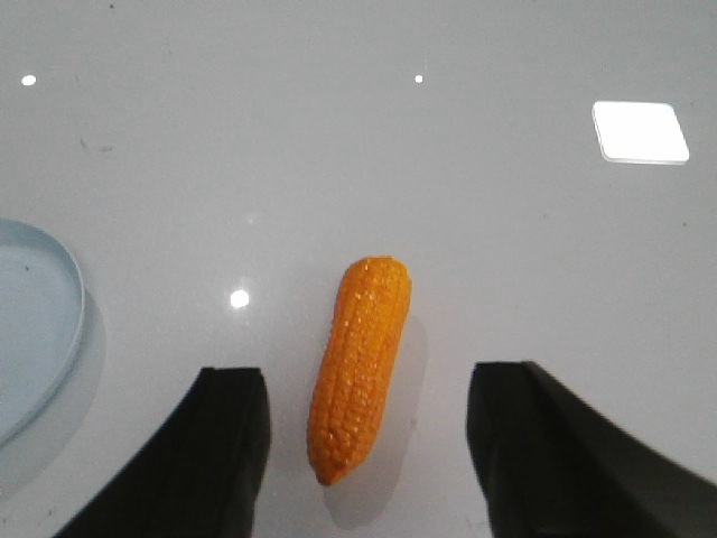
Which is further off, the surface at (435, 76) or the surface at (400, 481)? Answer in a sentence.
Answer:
It's the surface at (435, 76).
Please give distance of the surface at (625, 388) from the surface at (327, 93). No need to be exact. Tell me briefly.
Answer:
Estimated: 13in.
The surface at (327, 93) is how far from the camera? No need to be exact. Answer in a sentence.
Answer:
I'd estimate 20in.
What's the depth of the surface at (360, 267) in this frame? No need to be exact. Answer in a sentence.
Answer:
It's roughly 13in from the lens.
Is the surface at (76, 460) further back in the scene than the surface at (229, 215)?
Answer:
Nope
